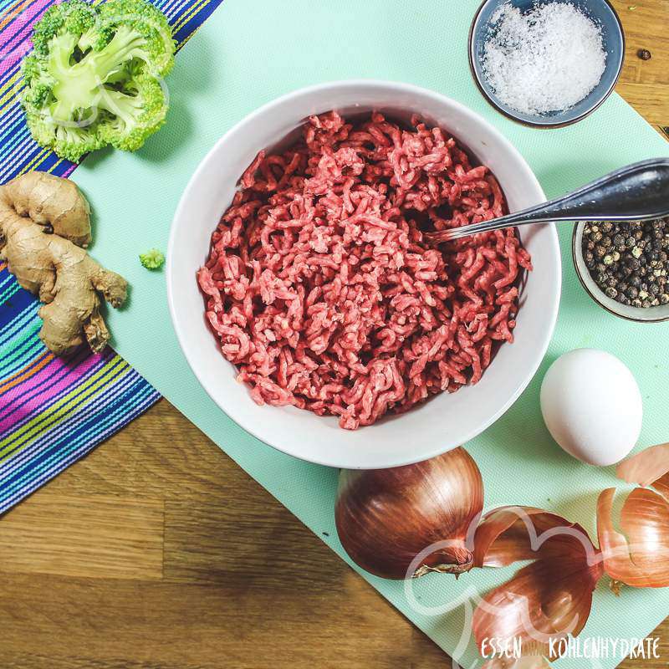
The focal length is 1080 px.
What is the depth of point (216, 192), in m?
0.457
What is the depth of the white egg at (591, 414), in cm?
49.5
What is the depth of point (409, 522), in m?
0.503
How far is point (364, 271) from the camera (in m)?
0.465
